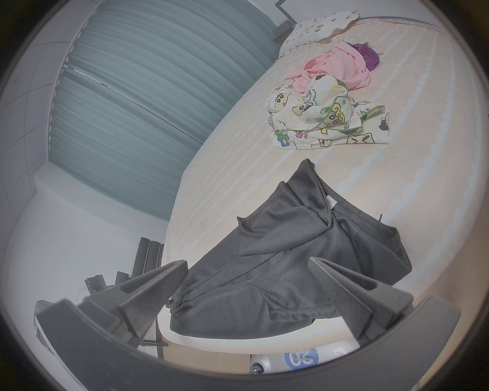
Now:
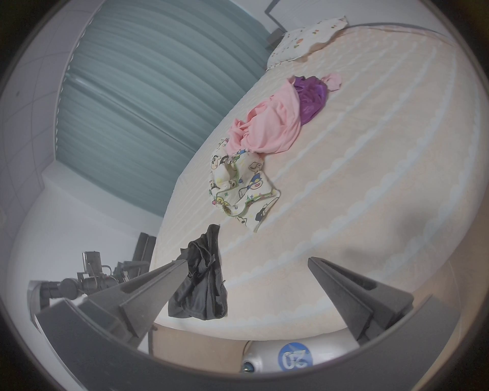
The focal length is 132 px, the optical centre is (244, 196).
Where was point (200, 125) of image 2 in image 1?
[206, 116]
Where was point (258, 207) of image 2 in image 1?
[375, 122]
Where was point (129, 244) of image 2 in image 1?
[129, 250]
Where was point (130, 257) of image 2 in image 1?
[130, 266]
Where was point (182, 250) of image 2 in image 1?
[241, 219]
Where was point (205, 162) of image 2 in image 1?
[229, 137]
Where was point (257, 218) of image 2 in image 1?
[383, 129]
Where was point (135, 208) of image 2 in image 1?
[134, 211]
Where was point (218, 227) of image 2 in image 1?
[312, 164]
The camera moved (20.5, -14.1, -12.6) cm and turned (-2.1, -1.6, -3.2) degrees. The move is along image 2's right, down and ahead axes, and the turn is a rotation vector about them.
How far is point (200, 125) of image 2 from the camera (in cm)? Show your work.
Same point in image 1: (206, 116)
Lens distortion: too large to triangulate
Depth by eye ≈ 146.9 cm
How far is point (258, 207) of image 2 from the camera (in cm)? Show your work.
Same point in image 1: (375, 122)
Lens distortion: too large to triangulate
Depth by eye ≈ 25.8 cm
